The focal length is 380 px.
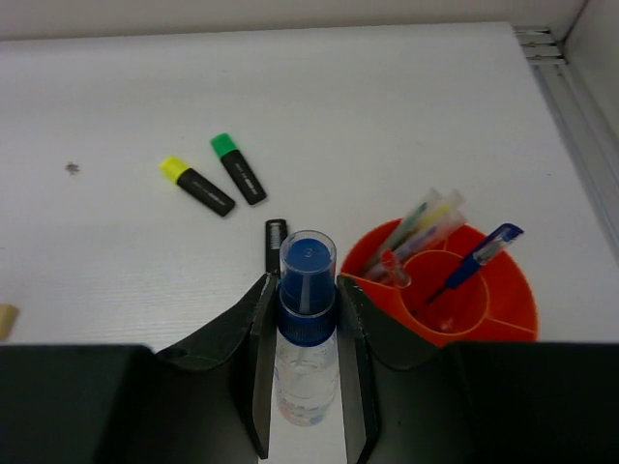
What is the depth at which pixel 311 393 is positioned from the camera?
0.483ft

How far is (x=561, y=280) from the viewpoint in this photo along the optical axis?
1.255 feet

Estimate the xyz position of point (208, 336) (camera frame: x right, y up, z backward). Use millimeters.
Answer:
(-22, -24, -85)

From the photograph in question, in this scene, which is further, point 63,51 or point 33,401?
point 63,51

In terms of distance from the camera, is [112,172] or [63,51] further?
[63,51]

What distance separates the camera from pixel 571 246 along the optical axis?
0.400 meters

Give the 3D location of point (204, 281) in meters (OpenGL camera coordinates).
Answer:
(-0.105, -0.053, -0.394)

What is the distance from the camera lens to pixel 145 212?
43.7cm

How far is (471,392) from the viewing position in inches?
1.26

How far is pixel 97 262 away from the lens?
40.8 centimetres

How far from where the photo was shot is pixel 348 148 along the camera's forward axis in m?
0.471

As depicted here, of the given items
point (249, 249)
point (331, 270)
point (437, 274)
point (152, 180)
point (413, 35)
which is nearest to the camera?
point (331, 270)

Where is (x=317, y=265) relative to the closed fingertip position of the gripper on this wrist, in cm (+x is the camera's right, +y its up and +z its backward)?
(0.3, 1.0, 3.4)

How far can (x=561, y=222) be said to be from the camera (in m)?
0.414

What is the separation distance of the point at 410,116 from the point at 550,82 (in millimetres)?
228

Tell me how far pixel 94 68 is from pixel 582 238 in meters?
0.679

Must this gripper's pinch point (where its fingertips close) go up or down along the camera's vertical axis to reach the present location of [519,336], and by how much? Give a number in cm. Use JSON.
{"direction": "down", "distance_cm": 5.7}

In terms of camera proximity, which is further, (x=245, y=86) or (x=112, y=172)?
(x=245, y=86)

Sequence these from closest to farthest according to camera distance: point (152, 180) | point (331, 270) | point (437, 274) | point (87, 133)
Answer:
point (331, 270)
point (437, 274)
point (152, 180)
point (87, 133)

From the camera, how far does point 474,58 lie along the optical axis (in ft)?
1.781

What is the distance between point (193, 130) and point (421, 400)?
500 millimetres

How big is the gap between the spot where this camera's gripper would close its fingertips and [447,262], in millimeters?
165

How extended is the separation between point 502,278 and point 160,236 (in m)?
0.342

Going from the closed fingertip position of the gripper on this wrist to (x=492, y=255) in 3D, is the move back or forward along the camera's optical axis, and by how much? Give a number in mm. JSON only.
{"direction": "forward", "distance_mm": 99}

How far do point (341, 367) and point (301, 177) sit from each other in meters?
0.357

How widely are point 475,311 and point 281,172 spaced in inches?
10.67

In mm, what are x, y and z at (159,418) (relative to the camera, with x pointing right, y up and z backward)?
(-16, -21, -41)
